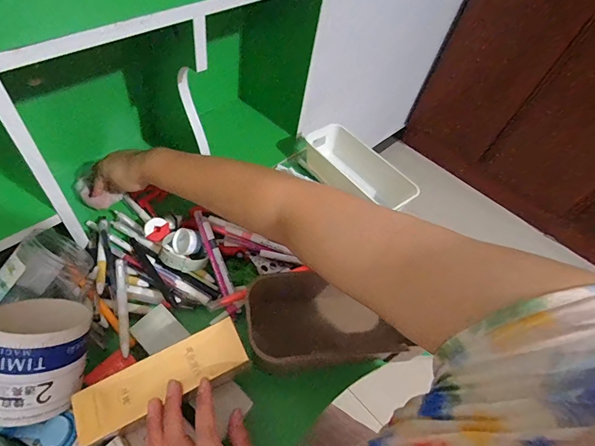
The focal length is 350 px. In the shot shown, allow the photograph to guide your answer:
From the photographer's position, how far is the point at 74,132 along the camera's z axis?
1.811 feet

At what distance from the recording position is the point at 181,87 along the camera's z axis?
498 mm

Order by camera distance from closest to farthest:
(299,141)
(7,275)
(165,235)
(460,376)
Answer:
1. (460,376)
2. (7,275)
3. (165,235)
4. (299,141)

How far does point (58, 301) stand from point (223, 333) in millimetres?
191

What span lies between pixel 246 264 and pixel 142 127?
0.351 metres

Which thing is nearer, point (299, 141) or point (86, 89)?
point (86, 89)

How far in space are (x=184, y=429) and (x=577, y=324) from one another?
315 mm

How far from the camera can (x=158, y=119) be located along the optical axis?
64.4 cm

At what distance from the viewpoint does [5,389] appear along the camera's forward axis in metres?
0.302

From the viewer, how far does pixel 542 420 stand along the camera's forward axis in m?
0.210

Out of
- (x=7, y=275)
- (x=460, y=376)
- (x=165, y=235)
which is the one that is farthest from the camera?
(x=165, y=235)

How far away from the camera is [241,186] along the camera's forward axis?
384 mm

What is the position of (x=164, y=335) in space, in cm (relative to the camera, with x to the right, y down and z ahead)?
(-16.0, 13.2, 41.1)

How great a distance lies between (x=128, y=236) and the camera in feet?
1.688

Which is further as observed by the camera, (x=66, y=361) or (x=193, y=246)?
(x=193, y=246)

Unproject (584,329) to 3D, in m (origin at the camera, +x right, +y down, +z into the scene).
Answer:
(0.150, 0.055, 0.207)

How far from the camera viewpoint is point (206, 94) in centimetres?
76.4

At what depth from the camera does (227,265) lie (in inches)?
20.19

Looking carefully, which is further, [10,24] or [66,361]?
[10,24]

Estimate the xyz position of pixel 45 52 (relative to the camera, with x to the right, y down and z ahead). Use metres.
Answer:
(-0.239, -0.162, 0.305)

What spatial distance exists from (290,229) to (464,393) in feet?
0.658

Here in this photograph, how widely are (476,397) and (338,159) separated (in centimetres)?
51.0

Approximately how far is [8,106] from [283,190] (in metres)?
0.275
